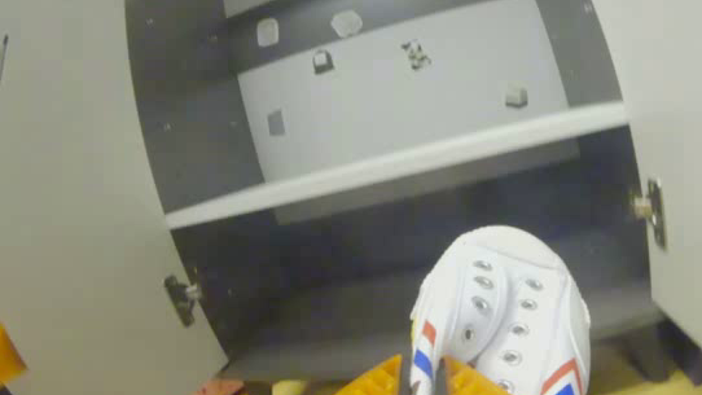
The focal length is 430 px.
1. Distance of the spot at pixel (255,97) from the lens?
65.9 cm
2. How far back from the lens is the cabinet at pixel (415,161)?
31.7 cm
3. Let me know the depth of the spot at pixel (477,84).
56.7 cm
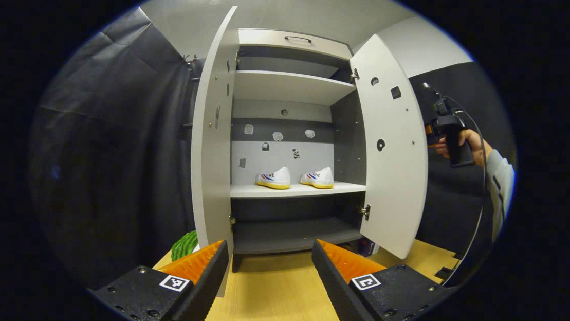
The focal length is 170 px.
4. Distance of the tall grey-and-white shoe cabinet at pixel (295,137) from the lens?
79.2 cm
5. How far back from the lens is the spot at pixel (390,230)?
37.1 cm
6. Let me know the depth of the spot at pixel (309,88).
62.0 cm
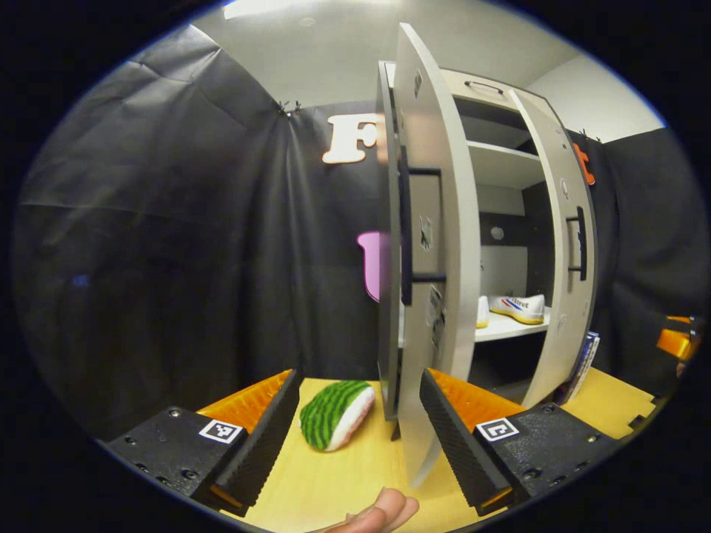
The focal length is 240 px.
7. Distance of the spot at pixel (518,413) from the lens?
6.4 cm
8. How far back from the lens is the white shoe at pixel (521,308)?
43.5 cm
9. Let me know the depth of the spot at pixel (499,362).
54.9 cm
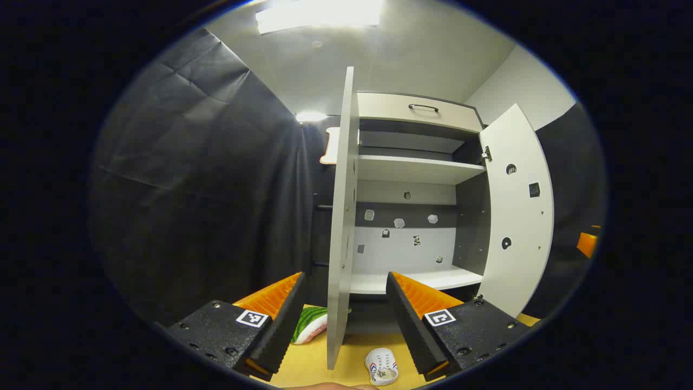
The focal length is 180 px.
10. Distance of the white two-door shoe cabinet at pixel (417,216) from the lens?
73.0 cm
11. How far back from the lens is the spot at pixel (236,190)?
56.9 cm
12. Let me know the depth of the spot at pixel (461,265).
57.4 cm
